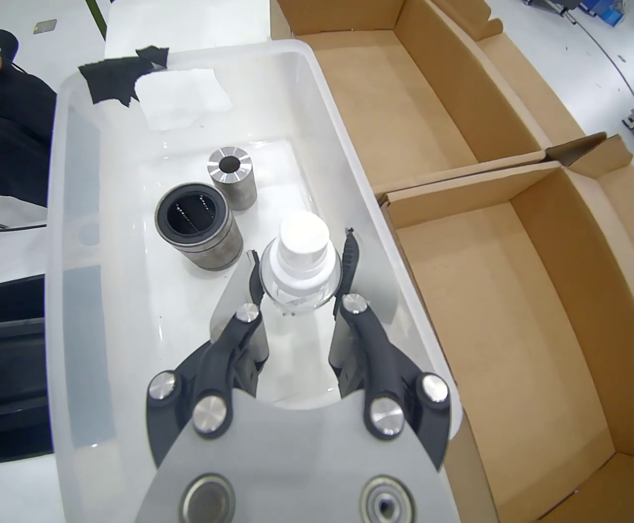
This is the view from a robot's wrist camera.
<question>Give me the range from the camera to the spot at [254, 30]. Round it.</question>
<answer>34 cm</answer>
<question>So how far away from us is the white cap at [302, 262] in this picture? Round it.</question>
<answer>9 cm</answer>
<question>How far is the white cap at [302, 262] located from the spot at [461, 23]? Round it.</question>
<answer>55 cm</answer>
